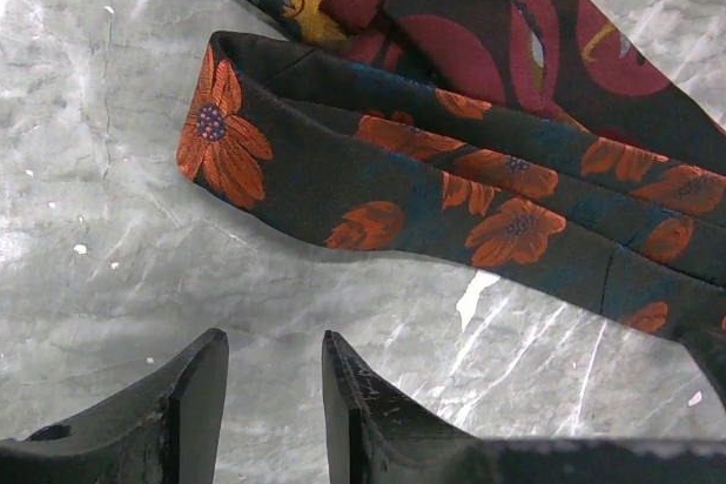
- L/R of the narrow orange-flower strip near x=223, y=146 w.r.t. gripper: left
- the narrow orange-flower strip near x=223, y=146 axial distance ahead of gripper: 3 centimeters
